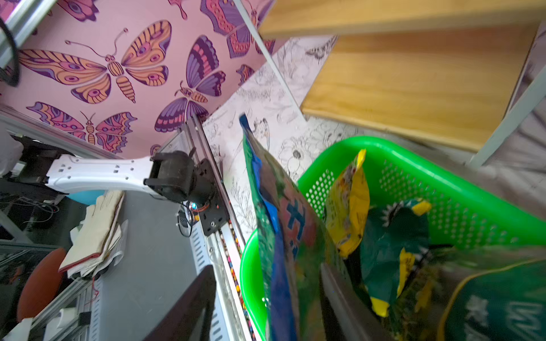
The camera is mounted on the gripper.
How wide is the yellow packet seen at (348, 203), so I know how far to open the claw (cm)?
approximately 5.2 centimeters
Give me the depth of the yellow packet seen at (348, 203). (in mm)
approximately 205 millimeters
